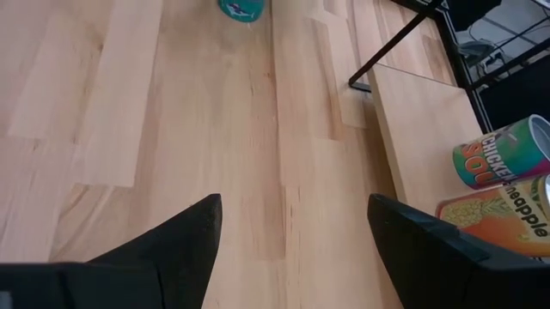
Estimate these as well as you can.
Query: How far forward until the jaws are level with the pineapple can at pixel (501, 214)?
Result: 11.8 cm
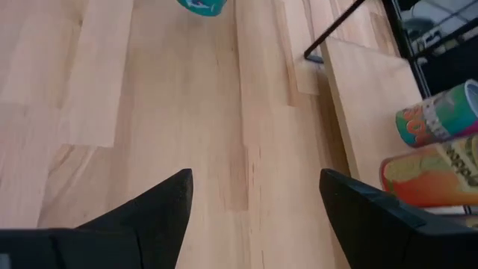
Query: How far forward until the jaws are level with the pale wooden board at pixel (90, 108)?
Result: 13.4 cm
